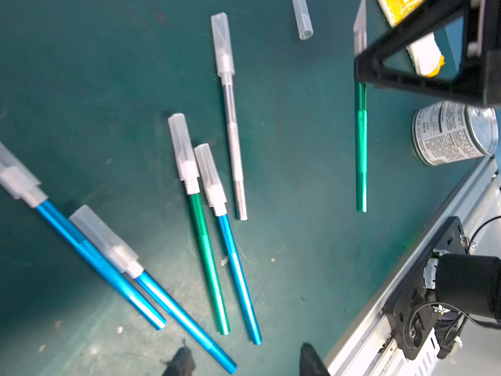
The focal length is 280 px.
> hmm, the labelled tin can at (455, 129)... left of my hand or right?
Right.
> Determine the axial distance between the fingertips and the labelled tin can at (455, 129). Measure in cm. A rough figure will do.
About 24 cm.
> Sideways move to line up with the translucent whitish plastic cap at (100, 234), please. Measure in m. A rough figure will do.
Left 0.08 m.
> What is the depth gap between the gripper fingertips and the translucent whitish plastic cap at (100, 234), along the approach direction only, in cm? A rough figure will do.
About 6 cm.
